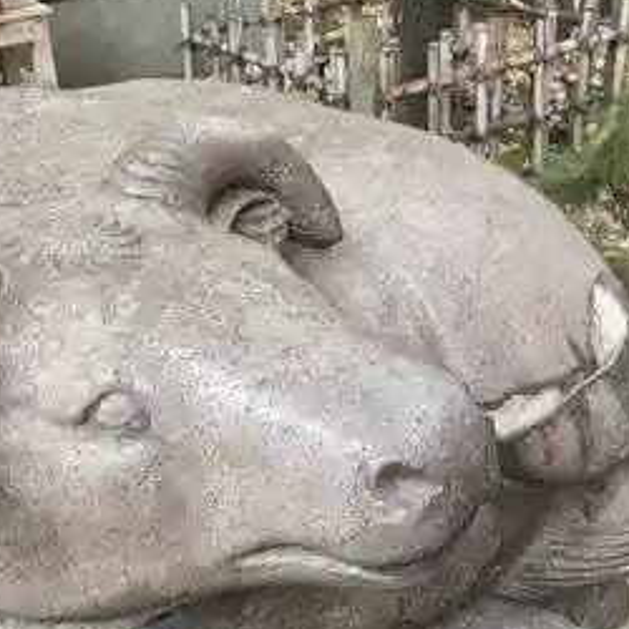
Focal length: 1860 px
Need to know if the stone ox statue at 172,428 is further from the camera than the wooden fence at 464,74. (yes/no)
no
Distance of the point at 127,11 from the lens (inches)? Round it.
206 inches or so.
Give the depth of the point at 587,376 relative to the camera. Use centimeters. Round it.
I'd estimate 206 centimeters.
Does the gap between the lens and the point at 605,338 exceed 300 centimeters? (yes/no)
no
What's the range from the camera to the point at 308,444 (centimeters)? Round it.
174 centimeters from the camera.
